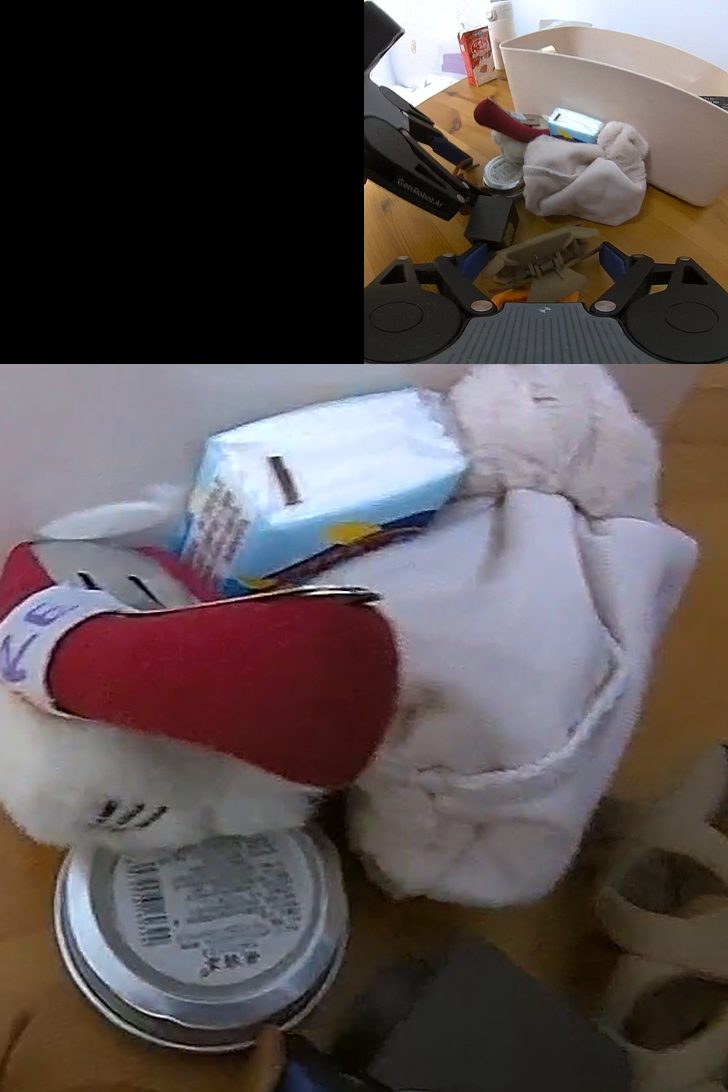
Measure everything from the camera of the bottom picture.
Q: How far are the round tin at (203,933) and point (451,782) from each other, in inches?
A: 1.9
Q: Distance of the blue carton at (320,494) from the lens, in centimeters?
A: 15.3
